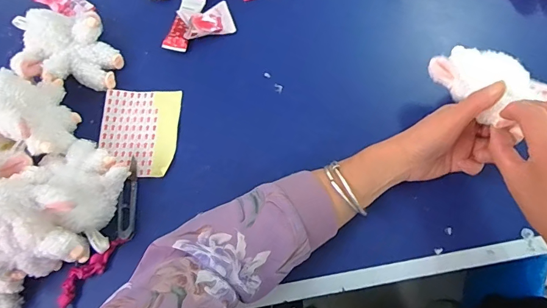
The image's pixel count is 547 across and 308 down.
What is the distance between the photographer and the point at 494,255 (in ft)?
1.382

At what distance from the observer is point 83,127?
1.627 ft

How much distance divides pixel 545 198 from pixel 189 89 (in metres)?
0.412

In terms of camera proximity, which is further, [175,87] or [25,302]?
[175,87]

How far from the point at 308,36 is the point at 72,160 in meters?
0.351

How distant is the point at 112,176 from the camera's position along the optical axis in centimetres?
42.4

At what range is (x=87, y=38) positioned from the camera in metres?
0.503

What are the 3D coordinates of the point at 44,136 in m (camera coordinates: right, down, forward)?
(-0.262, -0.020, 0.431)

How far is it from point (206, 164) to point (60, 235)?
17.7cm

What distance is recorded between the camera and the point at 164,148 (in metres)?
0.484

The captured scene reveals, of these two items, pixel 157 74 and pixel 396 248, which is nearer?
pixel 396 248

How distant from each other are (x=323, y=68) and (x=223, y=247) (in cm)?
29.2

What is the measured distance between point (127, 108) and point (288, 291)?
1.026 ft

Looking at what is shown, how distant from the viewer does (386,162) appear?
40.4 cm

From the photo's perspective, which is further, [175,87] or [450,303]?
[450,303]

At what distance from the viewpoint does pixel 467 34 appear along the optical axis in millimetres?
533

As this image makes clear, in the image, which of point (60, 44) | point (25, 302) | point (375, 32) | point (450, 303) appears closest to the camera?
point (25, 302)

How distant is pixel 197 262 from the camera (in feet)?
1.125

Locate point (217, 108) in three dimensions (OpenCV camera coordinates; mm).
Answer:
(-75, -61, 503)

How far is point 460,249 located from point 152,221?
1.165ft

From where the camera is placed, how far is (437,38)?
0.538m

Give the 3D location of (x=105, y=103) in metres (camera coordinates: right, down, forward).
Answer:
(-0.223, -0.066, 0.500)

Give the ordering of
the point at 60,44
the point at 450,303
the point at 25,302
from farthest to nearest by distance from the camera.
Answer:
the point at 450,303 → the point at 60,44 → the point at 25,302
